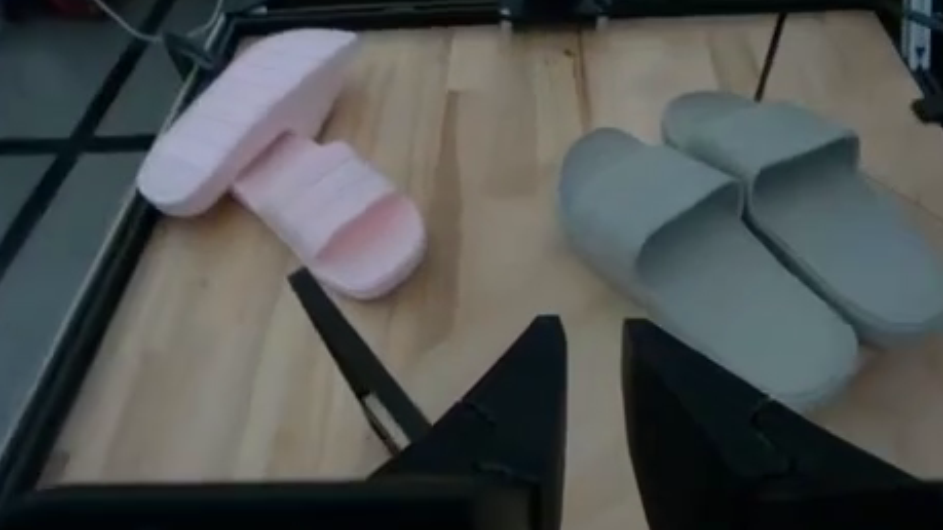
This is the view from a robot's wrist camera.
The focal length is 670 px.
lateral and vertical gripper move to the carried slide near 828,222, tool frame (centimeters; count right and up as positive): 19.4, -9.1
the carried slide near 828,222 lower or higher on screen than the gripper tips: higher
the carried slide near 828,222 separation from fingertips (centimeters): 40.5
